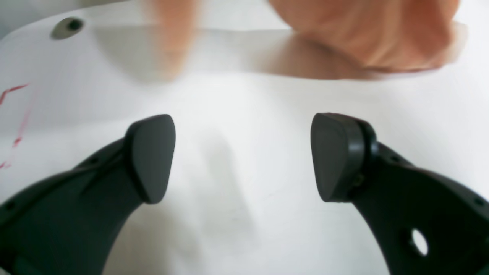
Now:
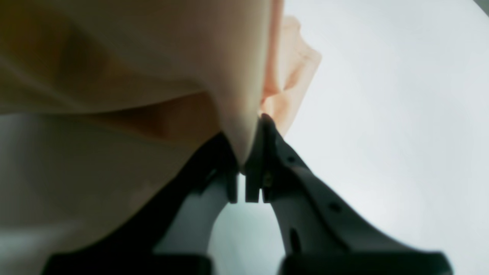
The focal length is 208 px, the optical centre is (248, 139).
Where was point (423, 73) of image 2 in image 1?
out of view
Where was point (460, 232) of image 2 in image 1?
out of view
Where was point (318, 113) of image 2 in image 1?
[451, 79]
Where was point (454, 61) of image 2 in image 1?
out of view
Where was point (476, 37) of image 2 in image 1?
out of view
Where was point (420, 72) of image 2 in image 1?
out of view
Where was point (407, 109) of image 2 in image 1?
out of view
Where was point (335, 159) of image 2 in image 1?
[462, 105]
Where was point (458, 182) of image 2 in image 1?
out of view
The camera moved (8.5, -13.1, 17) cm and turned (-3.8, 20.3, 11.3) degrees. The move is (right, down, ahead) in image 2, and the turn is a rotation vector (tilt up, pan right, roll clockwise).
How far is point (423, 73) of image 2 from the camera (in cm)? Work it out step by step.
Match in image 1: out of view, so can't triangulate
Depth by eye ~ 25.1 cm
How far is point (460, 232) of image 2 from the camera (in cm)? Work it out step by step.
Match in image 1: out of view, so can't triangulate
Depth by eye ~ 16.3 cm
